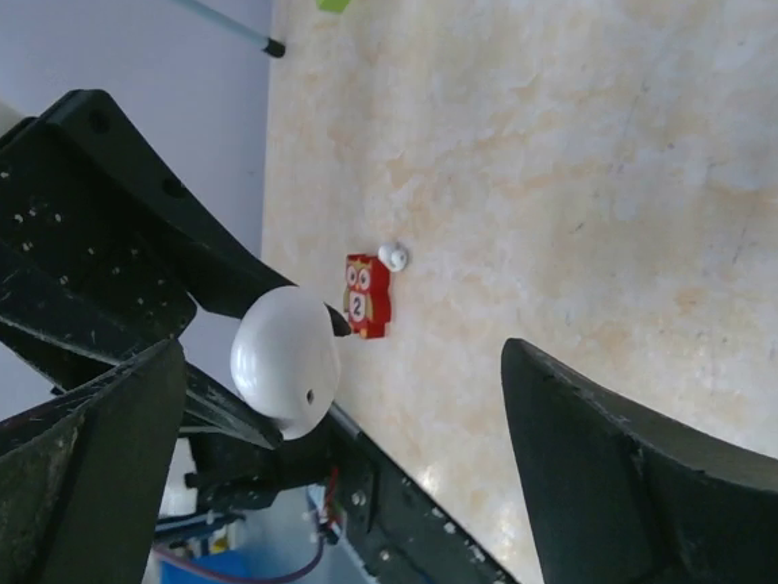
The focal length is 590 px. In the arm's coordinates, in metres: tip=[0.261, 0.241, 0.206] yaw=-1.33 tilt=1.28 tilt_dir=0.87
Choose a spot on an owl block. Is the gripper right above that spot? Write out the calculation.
Owl block: pixel (368, 294)
Where the gripper would land: (762, 323)
Error right in the image ≈ -0.301 m
Error up in the image ≈ 0.005 m
Image right, in the arm's axes = (cos(yaw), sin(yaw)) = (cos(-1.33), sin(-1.33)) = (0.238, -0.971)
Image up, in the arm's axes = (-sin(yaw), cos(yaw)) = (0.971, 0.238)
Move = error right × image right + error up × image up = -0.301 × (0.238, -0.971) + 0.005 × (0.971, 0.238) = (-0.067, 0.293) m
Target = tip + move = (0.261, 0.241) + (-0.067, 0.293) = (0.194, 0.534) m
Length of the move = √((-0.067)² + 0.293²) = 0.301 m
Lined up (within 0.02 m)? 0.301 ≥ 0.02, so no
